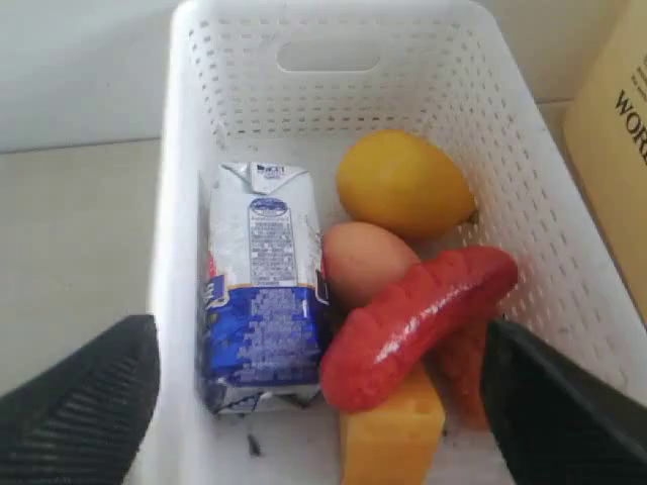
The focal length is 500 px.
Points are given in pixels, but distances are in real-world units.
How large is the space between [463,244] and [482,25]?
0.10 meters

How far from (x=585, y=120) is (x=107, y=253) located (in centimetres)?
26.7

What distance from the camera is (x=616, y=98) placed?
0.838 ft

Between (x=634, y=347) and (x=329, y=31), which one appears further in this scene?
(x=329, y=31)

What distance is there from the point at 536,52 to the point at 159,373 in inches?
10.82

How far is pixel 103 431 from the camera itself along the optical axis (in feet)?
0.30

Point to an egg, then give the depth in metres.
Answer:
[364, 261], 0.214 metres

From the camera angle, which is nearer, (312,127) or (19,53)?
(19,53)

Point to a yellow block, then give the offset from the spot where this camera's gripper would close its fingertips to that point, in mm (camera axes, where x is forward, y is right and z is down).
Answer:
[391, 435], offset (48, 22, 40)

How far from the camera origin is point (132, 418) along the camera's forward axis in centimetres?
10.5

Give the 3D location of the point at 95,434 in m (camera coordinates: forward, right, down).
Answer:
(0.089, -0.040, 0.038)

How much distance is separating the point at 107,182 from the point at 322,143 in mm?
122

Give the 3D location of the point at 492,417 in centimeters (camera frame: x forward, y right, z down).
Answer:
(11.3, 3.9, 4.5)

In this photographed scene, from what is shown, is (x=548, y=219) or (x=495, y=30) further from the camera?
(x=495, y=30)

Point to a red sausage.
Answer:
[419, 324]

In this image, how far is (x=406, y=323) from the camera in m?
0.17

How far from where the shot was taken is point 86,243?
249 millimetres

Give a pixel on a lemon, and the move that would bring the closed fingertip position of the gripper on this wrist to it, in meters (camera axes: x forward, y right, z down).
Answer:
(401,183), offset (0.107, 0.035, -0.049)

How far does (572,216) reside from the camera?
177 millimetres

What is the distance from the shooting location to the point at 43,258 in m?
0.24

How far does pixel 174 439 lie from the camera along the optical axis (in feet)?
0.46

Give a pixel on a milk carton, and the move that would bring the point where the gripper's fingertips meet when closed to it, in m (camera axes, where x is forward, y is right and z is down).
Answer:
[263, 282], offset (0.070, -0.024, -0.008)
